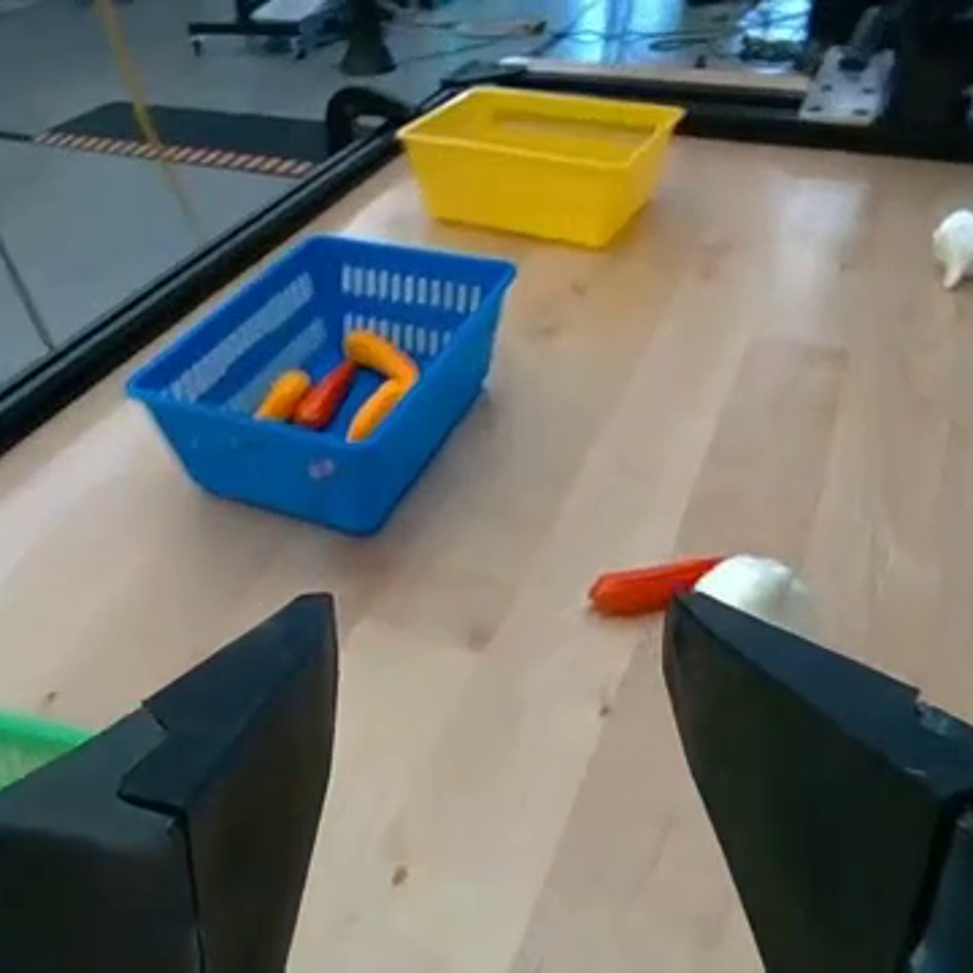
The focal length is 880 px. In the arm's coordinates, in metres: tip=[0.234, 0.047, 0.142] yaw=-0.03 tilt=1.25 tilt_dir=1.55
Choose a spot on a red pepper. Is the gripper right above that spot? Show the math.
Red pepper: at (320, 406)
Where the gripper would land: below the picture
Gap right in the picture ≈ -0.063 m
Gap up in the picture ≈ 0.270 m
Picture right, in the arm's axes = (cos(yaw), sin(yaw)) = (cos(-0.03), sin(-0.03)) = (1.000, -0.030)
Picture up, in the arm's axes = (-sin(yaw), cos(yaw)) = (0.030, 1.000)
Move = gap right · picture right + gap up · picture up = -0.063 · (1.000, -0.030) + 0.270 · (0.030, 1.000) = (-0.055, 0.272) m
Goal = tip + move = (0.234, 0.047) + (-0.055, 0.272) = (0.179, 0.319) m
Distance to move = √((-0.055)² + 0.272²) = 0.278 m
Lined up (within 0.02 m)? 0.278 ≥ 0.02, so no
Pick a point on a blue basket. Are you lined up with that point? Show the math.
Blue basket: at (422, 295)
Where the gripper would land: below the picture
Gap right in the picture ≈ -0.014 m
Gap up in the picture ≈ 0.321 m
Picture right, in the arm's axes = (cos(yaw), sin(yaw)) = (cos(-0.03), sin(-0.03)) = (1.000, -0.030)
Picture up, in the arm's axes = (-sin(yaw), cos(yaw)) = (0.030, 1.000)
Move = gap right · picture right + gap up · picture up = -0.014 · (1.000, -0.030) + 0.321 · (0.030, 1.000) = (-0.004, 0.321) m
Goal = tip + move = (0.234, 0.047) + (-0.004, 0.321) = (0.230, 0.368) m
Distance to move = √((-0.004)² + 0.321²) = 0.321 m
Lined up (within 0.02 m)? 0.321 ≥ 0.02, so no
